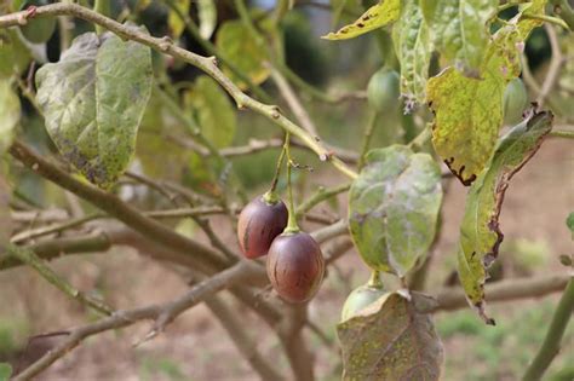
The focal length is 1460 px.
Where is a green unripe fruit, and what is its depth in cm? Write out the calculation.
Location: (515, 102)
Opposite edges: (511, 123), (518, 79)
Apparent size = √((518 - 511)² + (123 - 79)²) = 45 px
Actual size ≈ 4.5 cm
Depth = focal length × actual size / apparent size = 1460 × 4.5 / 45 = 146.0 cm
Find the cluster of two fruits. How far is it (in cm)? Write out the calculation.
Location: (281, 249)
Opposite edges: (248, 203), (314, 294)
Apparent size = √((314 - 248)² + (294 - 203)²) = 112 px
Actual size ≈ 8.4 cm
Depth = focal length × actual size / apparent size = 1460 × 8.4 / 112 = 109.5 cm
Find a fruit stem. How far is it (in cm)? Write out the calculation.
Location: (290, 188)
Opposite edges: (286, 133), (292, 232)
Apparent size = √((292 - 286)² + (232 - 133)²) = 99 px
Actual size ≈ 7.5 cm
Depth = focal length × actual size / apparent size = 1460 × 7.5 / 99 = 110.6 cm
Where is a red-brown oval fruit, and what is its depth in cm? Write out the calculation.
Location: (296, 266)
Opposite edges: (292, 234), (298, 301)
Apparent size = √((298 - 292)² + (301 - 234)²) = 67 px
Actual size ≈ 5.1 cm
Depth = focal length × actual size / apparent size = 1460 × 5.1 / 67 = 111.1 cm
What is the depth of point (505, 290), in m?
1.995
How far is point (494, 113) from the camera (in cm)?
110.8
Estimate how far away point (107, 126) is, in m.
1.162
